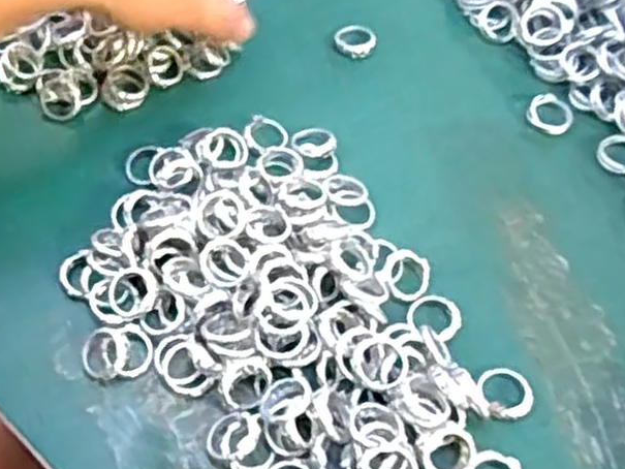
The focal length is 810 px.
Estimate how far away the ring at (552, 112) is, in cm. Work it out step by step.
Endpoints: (530, 102), (570, 128)
Actual size ~ 2.4 cm
Size in pixels = sqrt((570 - 530)**2 + (128 - 102)**2) = 48 px
Distance from the camera = focal length * actual size / size in pixels = 810 * 2.4 / 48 = 40.5 cm
